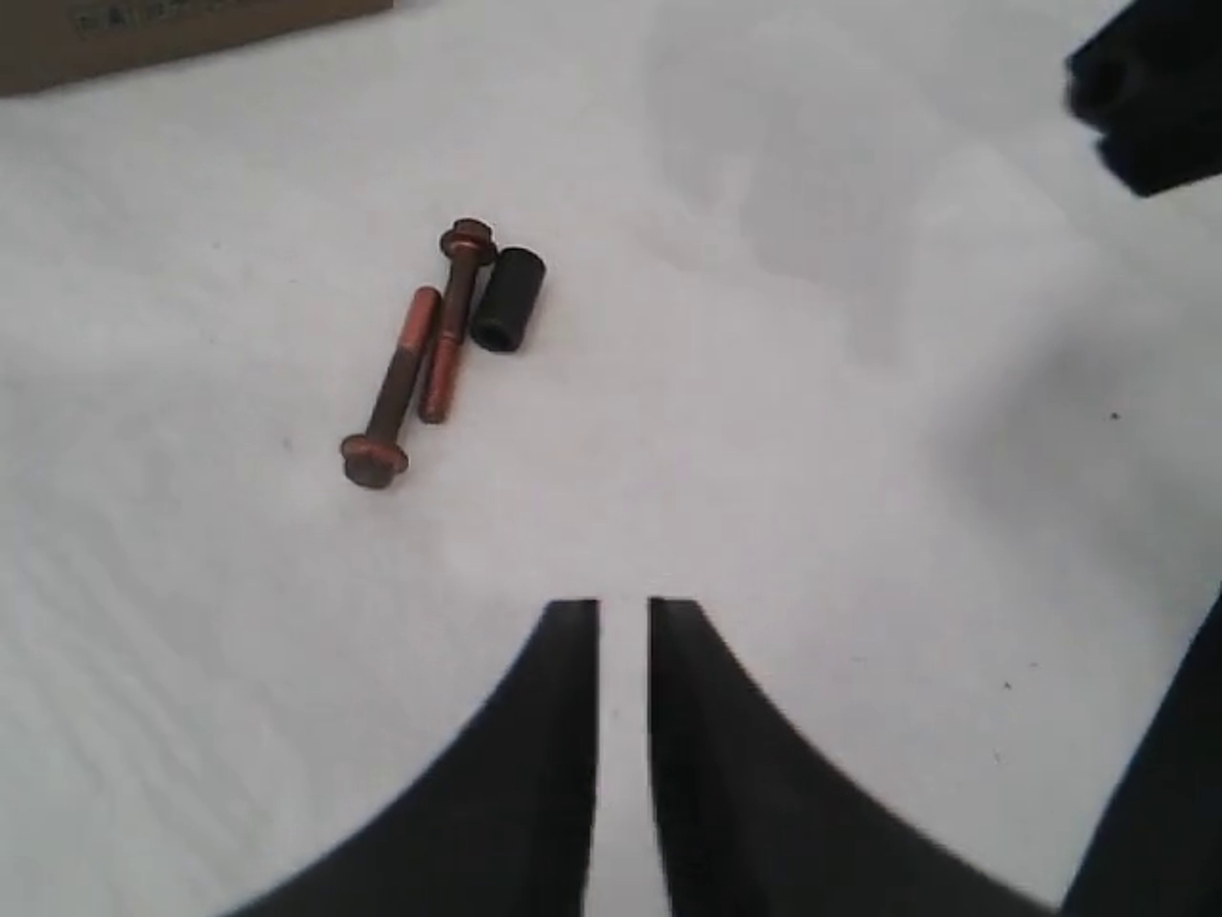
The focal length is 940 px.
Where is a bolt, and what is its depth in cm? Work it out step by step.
Position in the image: (468, 247)
Edge pixels: (448, 415), (471, 220)
Apparent size = √((471 - 448)² + (415 - 220)²) = 196 px
Actual size ≈ 6.9 cm
Distance = focal length × actual size / apparent size = 940 × 6.9 / 196 = 33.1 cm
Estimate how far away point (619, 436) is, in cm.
32.1
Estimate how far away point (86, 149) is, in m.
0.316
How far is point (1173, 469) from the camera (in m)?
0.375
